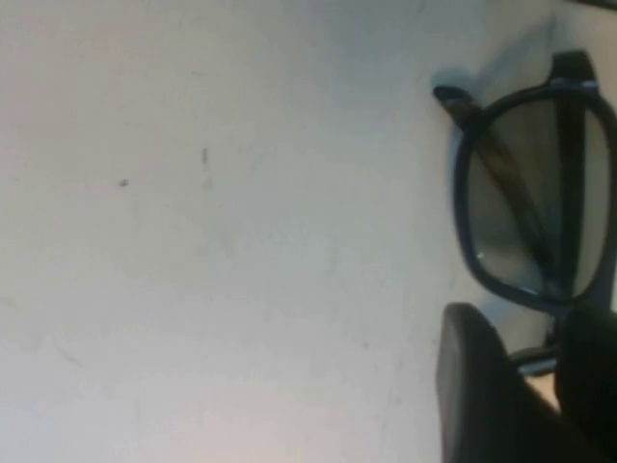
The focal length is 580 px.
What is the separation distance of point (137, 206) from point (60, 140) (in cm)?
3.0

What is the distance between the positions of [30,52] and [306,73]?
8.3 centimetres

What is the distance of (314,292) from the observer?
202mm

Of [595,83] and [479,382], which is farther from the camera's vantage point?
[595,83]

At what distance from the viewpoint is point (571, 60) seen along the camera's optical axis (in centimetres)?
18.6

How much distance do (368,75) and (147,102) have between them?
7.1 cm

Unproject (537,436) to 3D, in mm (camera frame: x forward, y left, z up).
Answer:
(71, -28, -23)

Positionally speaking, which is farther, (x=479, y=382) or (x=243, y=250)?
(x=243, y=250)

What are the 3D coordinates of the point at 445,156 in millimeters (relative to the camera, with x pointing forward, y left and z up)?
(199, -47, 30)

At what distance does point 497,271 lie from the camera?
201 millimetres

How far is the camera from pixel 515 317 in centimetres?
21.1

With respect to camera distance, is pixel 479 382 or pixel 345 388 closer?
pixel 479 382

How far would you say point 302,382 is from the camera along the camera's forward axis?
20.7 cm

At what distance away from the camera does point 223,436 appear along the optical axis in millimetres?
204

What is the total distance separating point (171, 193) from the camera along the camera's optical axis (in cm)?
18.8

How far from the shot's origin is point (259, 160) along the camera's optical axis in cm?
19.1

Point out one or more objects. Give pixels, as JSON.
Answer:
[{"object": "glasses", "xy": [525, 206]}]

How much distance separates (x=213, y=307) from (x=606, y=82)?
0.15 m
